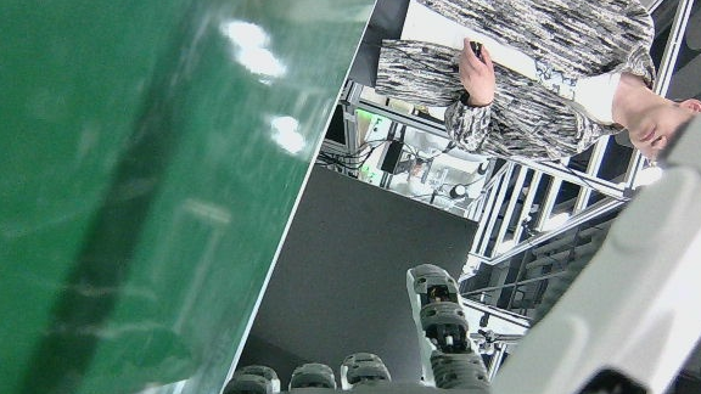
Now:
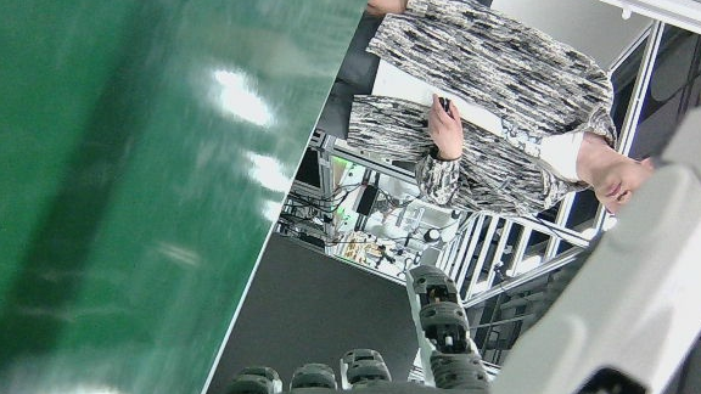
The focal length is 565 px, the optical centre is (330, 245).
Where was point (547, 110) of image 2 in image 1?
[583, 50]
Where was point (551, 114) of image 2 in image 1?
[588, 55]
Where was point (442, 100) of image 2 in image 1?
[473, 44]
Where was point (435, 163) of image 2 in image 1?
[465, 109]
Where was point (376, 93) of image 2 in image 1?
[405, 37]
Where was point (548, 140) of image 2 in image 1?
[583, 82]
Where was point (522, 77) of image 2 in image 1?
[559, 15]
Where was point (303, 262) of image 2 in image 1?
[344, 191]
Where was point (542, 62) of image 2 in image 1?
out of view
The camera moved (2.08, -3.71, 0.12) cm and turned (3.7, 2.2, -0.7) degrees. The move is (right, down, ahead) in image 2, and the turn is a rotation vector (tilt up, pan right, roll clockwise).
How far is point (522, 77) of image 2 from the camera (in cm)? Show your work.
Same point in image 1: (559, 15)
Lens distortion: small
Corrected for the turn = (559, 15) rotated by (-3.7, -2.2, 0.7) degrees = (532, 62)
Shift in y = 62 - 77 = -15 px
Pixels from centre = 62 - 245 = -183 px
Depth = (focal length * move down - pixels from centre * move ahead) / shift = (565 * (-3.71) - (-183) * 0.12) / (-15) = (-2096.15 - (-21.96)) / (-15) = -2074.19 / (-15) = 138.3 cm
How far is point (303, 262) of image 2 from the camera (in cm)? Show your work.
Same point in image 1: (344, 191)
Lens distortion: small
Corrected for the turn = (344, 191) rotated by (-3.7, -2.2, 0.7) degrees = (323, 228)
Shift in y = 228 - 262 = -34 px
Pixels from centre = 228 - 245 = -17 px
Depth = (focal length * move down - pixels from centre * move ahead) / shift = (565 * (-3.71) - (-17) * 0.12) / (-34) = (-2096.15 - (-2.04)) / (-34) = -2094.11 / (-34) = 61.6 cm
